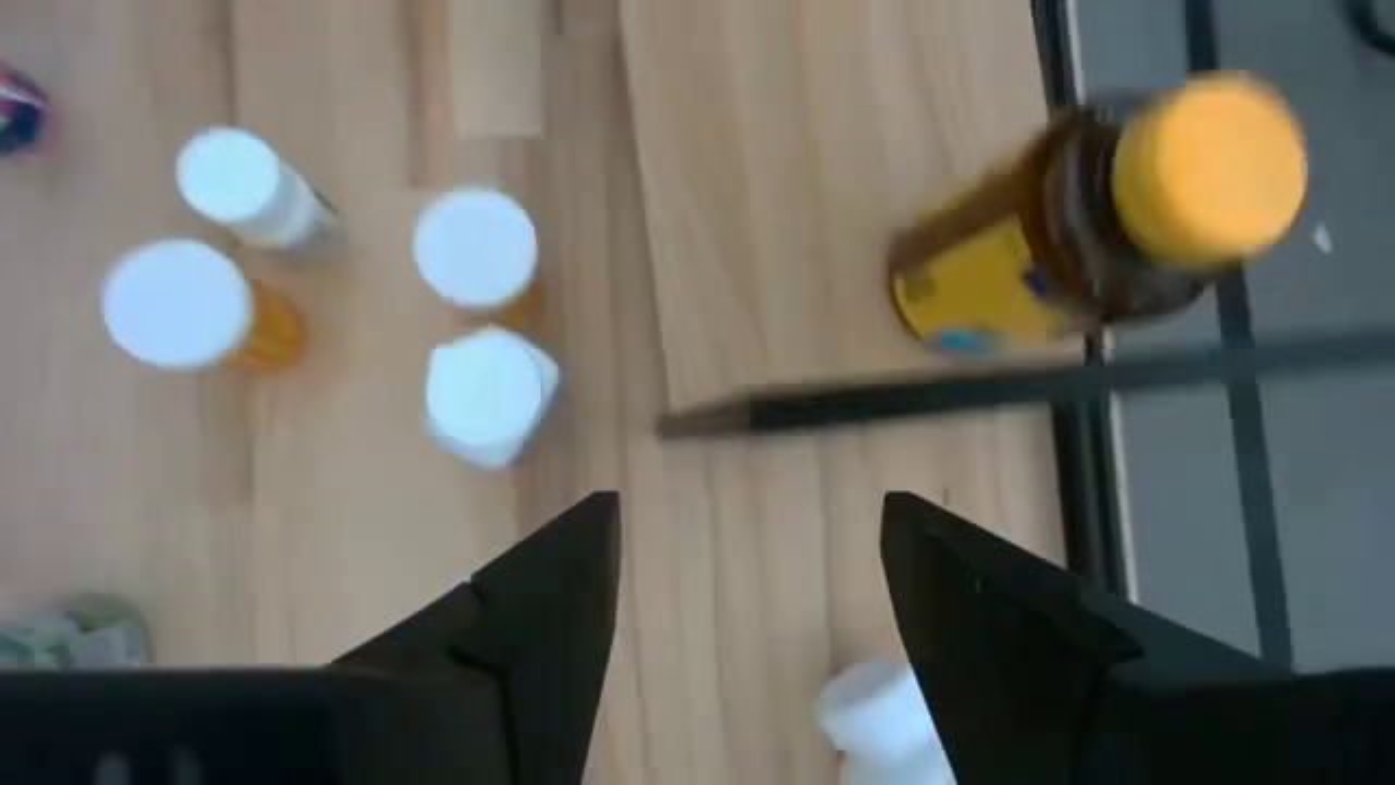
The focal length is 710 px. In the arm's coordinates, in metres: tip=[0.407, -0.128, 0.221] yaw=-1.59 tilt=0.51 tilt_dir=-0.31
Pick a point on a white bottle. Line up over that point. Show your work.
White bottle: pixel (875, 716)
Spot straight below the gripper: (636, 497)
Offset right in the image ≈ 0.095 m
Offset up in the image ≈ -0.088 m
Image right, in the arm's axes = (cos(yaw), sin(yaw)) = (cos(-1.59), sin(-1.59)) = (-0.019, -1.000)
Image up, in the arm's axes = (-sin(yaw), cos(yaw)) = (1.000, -0.019)
Move = offset right * image right + offset up * image up = 0.095 * (-0.019, -1.000) + (-0.088) * (1.000, -0.019) = (-0.090, -0.093) m
New position = tip + move = (0.407, -0.128) + (-0.090, -0.093) = (0.317, -0.221) m
Length of the move = sqrt((-0.090)^2 + (-0.093)^2) = 0.129 m
Already lined up (within 0.02 m)? 0.129 >= 0.02, so no
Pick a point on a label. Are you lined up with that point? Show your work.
Label: pixel (971, 295)
Spot straight below the gripper: (636, 497)
Offset right in the image ≈ 0.112 m
Offset up in the image ≈ 0.074 m
Image right, in the arm's axes = (cos(yaw), sin(yaw)) = (cos(-1.59), sin(-1.59)) = (-0.019, -1.000)
Image up, in the arm's axes = (-sin(yaw), cos(yaw)) = (1.000, -0.019)
Move = offset right * image right + offset up * image up = 0.112 * (-0.019, -1.000) + 0.074 * (1.000, -0.019) = (0.072, -0.113) m
New position = tip + move = (0.407, -0.128) + (0.072, -0.113) = (0.479, -0.241) m
Length of the move = sqrt(0.072^2 + (-0.113)^2) = 0.134 m
Lined up (within 0.02 m)? 0.134 >= 0.02, so no
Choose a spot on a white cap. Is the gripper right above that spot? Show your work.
White cap: pixel (177, 293)
Spot straight below the gripper: (636, 497)
Offset right in the image ≈ -0.166 m
Offset up in the image ≈ 0.070 m
Image right, in the arm's axes = (cos(yaw), sin(yaw)) = (cos(-1.59), sin(-1.59)) = (-0.019, -1.000)
Image up, in the arm's axes = (-sin(yaw), cos(yaw)) = (1.000, -0.019)
Move = offset right * image right + offset up * image up = -0.166 * (-0.019, -1.000) + 0.070 * (1.000, -0.019) = (0.073, 0.165) m
New position = tip + move = (0.407, -0.128) + (0.073, 0.165) = (0.480, 0.037) m
Length of the move = sqrt(0.073^2 + 0.165^2) = 0.180 m
Lined up (within 0.02 m)? 0.180 >= 0.02, so no
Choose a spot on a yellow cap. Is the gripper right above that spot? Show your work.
Yellow cap: pixel (1208, 155)
Spot straight below the gripper: (636, 497)
Offset right in the image ≈ 0.133 m
Offset up in the image ≈ 0.092 m
Image right, in the arm's axes = (cos(yaw), sin(yaw)) = (cos(-1.59), sin(-1.59)) = (-0.019, -1.000)
Image up, in the arm's axes = (-sin(yaw), cos(yaw)) = (1.000, -0.019)
Move = offset right * image right + offset up * image up = 0.133 * (-0.019, -1.000) + 0.092 * (1.000, -0.019) = (0.089, -0.135) m
New position = tip + move = (0.407, -0.128) + (0.089, -0.135) = (0.496, -0.263) m
Length of the move = sqrt(0.089^2 + (-0.135)^2) = 0.162 m
Lined up (within 0.02 m)? 0.162 >= 0.02, so no
